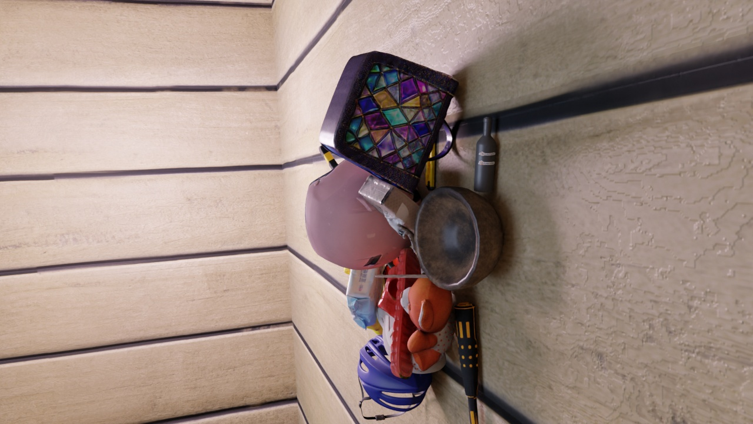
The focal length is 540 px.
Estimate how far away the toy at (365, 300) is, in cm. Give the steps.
Edge pixels: (380, 267), (377, 334)
True size across the view ≈ 16.9 cm
Size in pixels = √((380 - 377)² + (334 - 267)²) = 67 px
Depth = focal length · true size / size in pixels = 540 · 16.9 / 67 = 136.2 cm
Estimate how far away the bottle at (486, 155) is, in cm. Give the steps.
Edge pixels: (489, 116), (483, 195)
True size across the view ≈ 12.0 cm
Size in pixels = √((489 - 483)² + (195 - 116)²) = 79 px
Depth = focal length · true size / size in pixels = 540 · 12.0 / 79 = 82.0 cm
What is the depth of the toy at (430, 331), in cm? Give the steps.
Edge pixels: (424, 277), (424, 373)
True size across the view ≈ 16.9 cm
Size in pixels = 373 - 277 = 96 px
Depth = focal length · true size / size in pixels = 540 · 16.9 / 96 = 95.1 cm
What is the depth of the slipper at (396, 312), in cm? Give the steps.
Edge pixels: (405, 249), (396, 376)
True size across the view ≈ 23.9 cm
Size in pixels = √((405 - 396)² + (376 - 249)²) = 127 px
Depth = focal length · true size / size in pixels = 540 · 23.9 / 127 = 101.6 cm
